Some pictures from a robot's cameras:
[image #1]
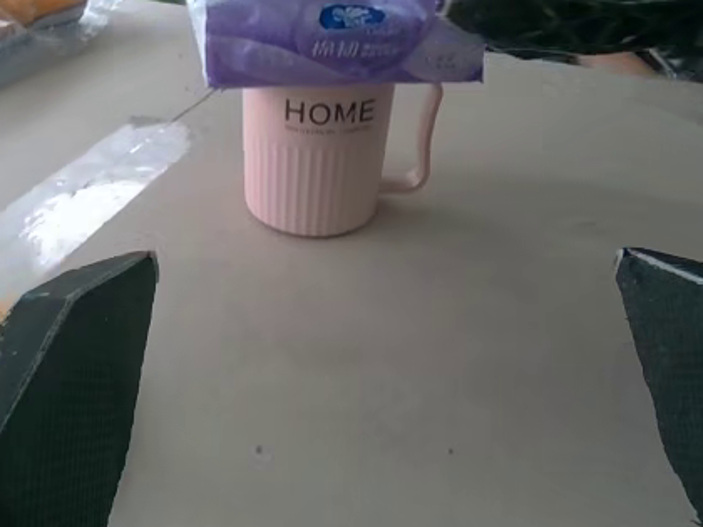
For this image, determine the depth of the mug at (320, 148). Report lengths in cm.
31.4 centimeters
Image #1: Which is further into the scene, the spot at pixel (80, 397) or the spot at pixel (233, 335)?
the spot at pixel (233, 335)
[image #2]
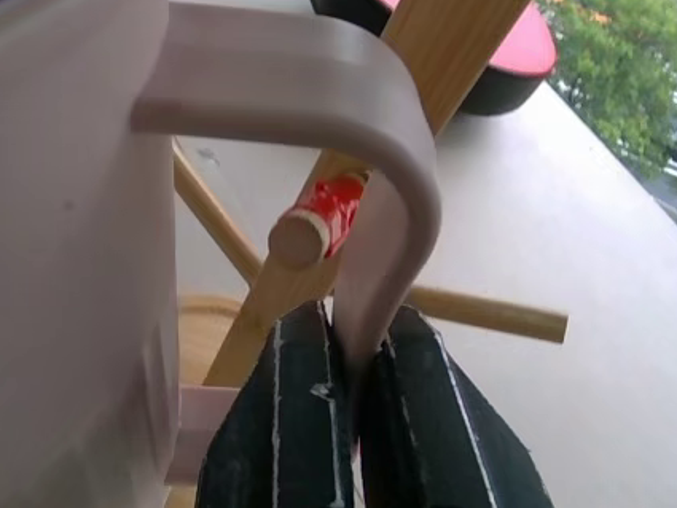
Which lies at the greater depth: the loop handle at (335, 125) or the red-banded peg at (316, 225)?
the red-banded peg
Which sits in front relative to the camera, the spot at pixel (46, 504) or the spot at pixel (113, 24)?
the spot at pixel (113, 24)
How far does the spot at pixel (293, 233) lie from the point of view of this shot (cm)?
13.5 centimeters
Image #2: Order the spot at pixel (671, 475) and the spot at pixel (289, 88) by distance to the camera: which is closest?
the spot at pixel (289, 88)
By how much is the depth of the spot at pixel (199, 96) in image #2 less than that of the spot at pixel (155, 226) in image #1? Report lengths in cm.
28.6 centimeters
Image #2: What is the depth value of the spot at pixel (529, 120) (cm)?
54.3 centimeters
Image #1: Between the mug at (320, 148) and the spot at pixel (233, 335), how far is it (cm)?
9.8 centimeters
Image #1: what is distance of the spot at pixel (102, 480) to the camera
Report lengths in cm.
7.6 centimeters
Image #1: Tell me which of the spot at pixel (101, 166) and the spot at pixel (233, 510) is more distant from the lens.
the spot at pixel (101, 166)
